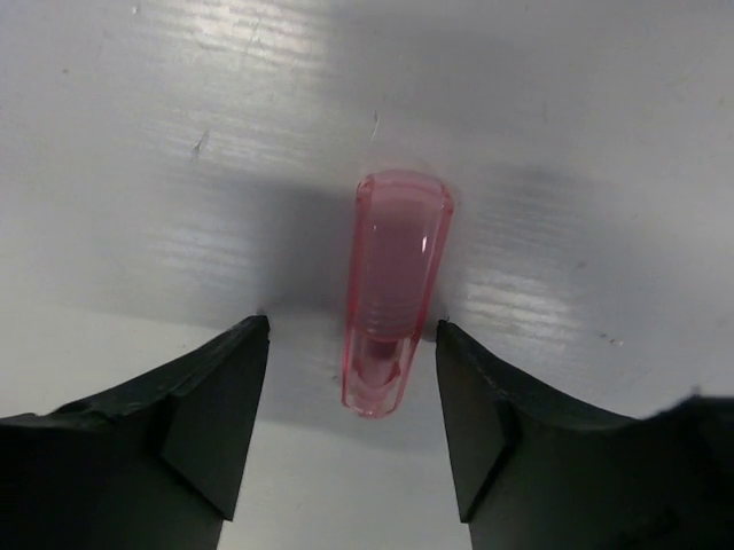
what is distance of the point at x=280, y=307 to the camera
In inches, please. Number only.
5.8
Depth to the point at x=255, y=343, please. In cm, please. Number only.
13.2
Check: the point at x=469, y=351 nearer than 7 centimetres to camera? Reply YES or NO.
NO
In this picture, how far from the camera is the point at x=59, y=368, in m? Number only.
0.159
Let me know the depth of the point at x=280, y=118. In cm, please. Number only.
12.2
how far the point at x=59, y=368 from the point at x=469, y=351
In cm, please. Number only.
14.4
